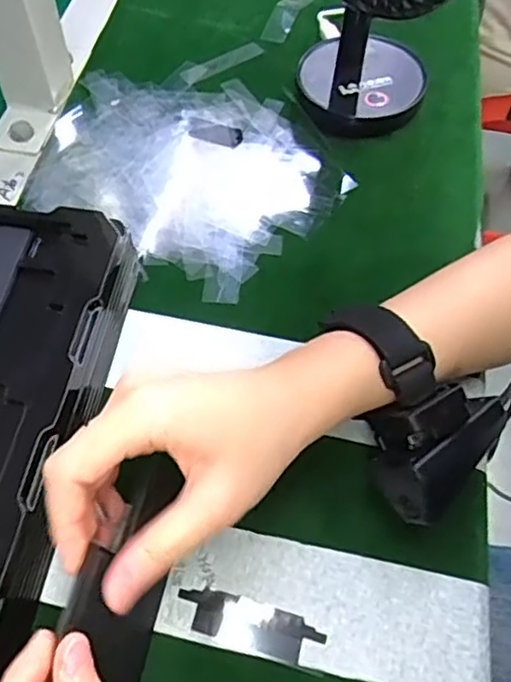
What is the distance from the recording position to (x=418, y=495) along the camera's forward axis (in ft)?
0.966

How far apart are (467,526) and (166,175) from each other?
28.0cm

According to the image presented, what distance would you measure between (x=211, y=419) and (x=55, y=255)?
5.67 inches

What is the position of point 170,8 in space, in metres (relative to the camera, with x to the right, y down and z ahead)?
(-0.074, -0.289, 0.536)

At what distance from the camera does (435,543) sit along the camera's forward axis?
0.321m

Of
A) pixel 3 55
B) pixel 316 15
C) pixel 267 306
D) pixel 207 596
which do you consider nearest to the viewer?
pixel 207 596

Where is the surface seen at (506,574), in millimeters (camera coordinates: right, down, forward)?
(174, 162, 477)

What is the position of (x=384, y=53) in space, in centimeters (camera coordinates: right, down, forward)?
(9.8, -22.0, 48.5)

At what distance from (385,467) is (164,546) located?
0.108 metres

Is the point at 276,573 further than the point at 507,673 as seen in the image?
No

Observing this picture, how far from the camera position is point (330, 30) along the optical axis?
19.81 inches

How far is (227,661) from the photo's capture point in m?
0.293

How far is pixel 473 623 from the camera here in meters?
0.306

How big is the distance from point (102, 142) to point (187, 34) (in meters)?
0.152

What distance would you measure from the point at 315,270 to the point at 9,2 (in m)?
0.258

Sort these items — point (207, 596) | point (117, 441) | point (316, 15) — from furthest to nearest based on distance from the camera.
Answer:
point (316, 15), point (207, 596), point (117, 441)

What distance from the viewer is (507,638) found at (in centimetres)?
43.9

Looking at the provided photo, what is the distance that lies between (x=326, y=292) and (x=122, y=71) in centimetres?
26.0

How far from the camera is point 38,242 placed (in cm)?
35.1

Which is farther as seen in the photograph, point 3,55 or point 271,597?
point 3,55

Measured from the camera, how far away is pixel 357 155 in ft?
1.503

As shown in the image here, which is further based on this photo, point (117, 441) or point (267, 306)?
point (267, 306)

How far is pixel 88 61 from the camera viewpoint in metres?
0.494
